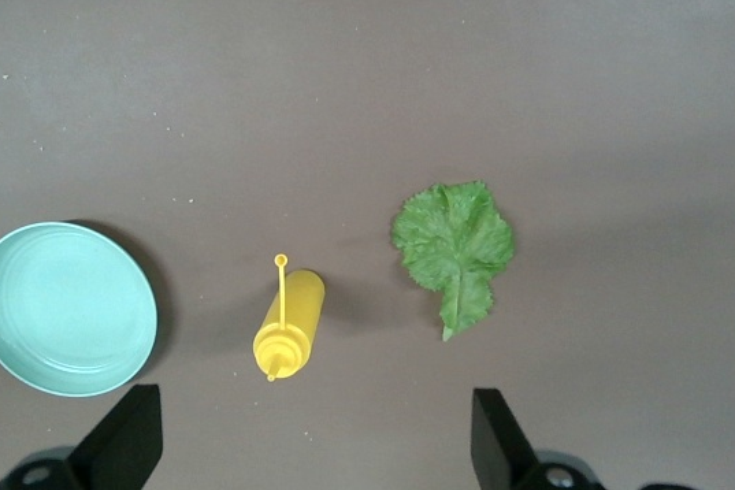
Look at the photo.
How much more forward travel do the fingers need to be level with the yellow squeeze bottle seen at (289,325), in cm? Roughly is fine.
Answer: 13 centimetres
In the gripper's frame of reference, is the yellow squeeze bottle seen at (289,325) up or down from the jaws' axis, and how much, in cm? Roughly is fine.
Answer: down by 2 centimetres
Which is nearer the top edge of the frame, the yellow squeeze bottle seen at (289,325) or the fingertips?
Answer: the yellow squeeze bottle seen at (289,325)
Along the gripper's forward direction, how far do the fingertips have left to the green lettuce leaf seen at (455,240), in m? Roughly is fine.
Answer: 0.38 metres
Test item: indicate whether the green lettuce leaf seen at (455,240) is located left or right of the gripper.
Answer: right
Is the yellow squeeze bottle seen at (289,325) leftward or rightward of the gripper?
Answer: left
